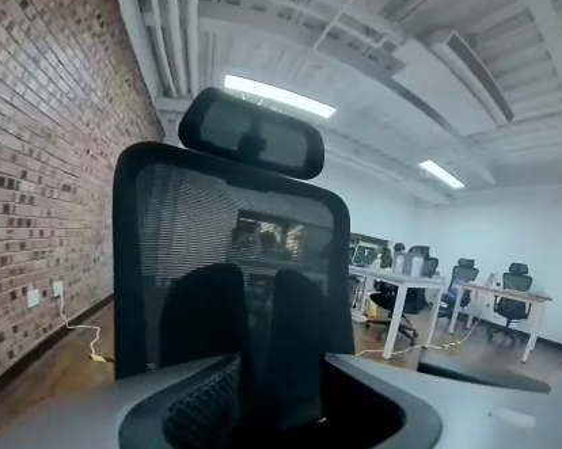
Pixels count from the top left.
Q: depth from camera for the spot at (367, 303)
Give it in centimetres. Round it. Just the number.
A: 256
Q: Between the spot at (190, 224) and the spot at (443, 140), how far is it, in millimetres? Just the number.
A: 3473
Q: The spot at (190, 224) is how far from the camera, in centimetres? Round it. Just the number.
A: 33
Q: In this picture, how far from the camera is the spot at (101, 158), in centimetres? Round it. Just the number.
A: 133
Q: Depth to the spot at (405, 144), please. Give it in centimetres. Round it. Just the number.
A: 316
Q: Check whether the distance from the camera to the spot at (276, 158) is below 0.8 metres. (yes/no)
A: Yes
